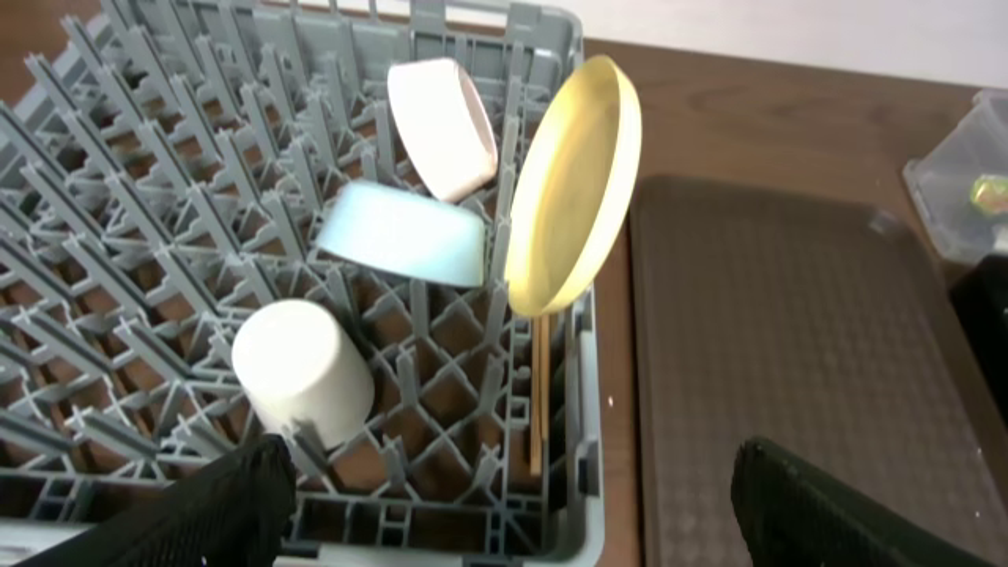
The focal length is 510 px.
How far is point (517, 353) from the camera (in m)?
0.40
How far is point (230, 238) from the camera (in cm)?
40.2
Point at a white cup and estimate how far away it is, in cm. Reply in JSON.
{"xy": [300, 364], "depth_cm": 27.4}
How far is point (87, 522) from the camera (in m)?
0.31
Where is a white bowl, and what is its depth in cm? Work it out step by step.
Position in the image: (397, 230)
Edge pixels: (330, 211), (484, 258)
Span in pixels = sqrt((484 - 330)^2 + (258 - 211)^2) = 161 px
Actual span ≈ 10.4 cm
Depth = focal length * actual span / span in pixels = 510 * 10.4 / 161 = 32.9 cm
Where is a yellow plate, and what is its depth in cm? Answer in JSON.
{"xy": [578, 172], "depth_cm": 38.4}
